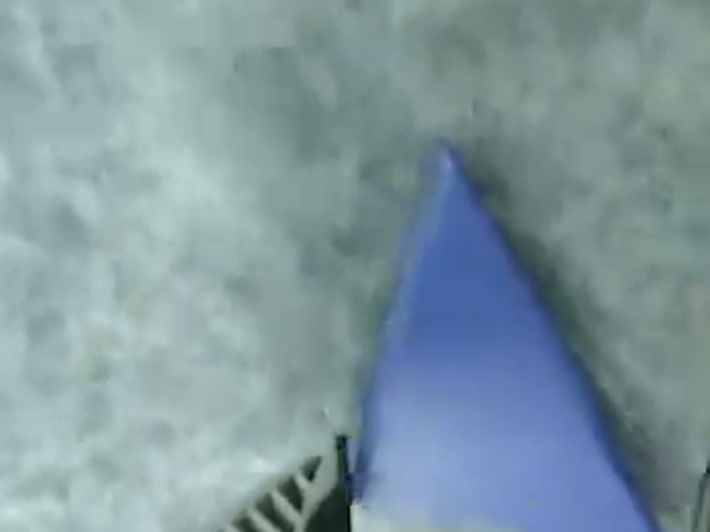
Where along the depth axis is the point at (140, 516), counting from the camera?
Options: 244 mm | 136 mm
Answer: 136 mm
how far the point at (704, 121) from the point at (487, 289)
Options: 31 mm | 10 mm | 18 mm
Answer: 31 mm
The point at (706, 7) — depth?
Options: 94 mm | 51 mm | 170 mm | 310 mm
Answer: 94 mm
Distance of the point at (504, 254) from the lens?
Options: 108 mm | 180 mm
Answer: 108 mm
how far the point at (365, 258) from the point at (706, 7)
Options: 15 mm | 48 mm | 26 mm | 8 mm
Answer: 48 mm
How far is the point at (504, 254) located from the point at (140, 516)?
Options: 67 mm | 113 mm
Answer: 67 mm
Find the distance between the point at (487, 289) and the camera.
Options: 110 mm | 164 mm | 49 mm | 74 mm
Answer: 110 mm
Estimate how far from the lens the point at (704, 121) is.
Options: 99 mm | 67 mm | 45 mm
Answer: 99 mm
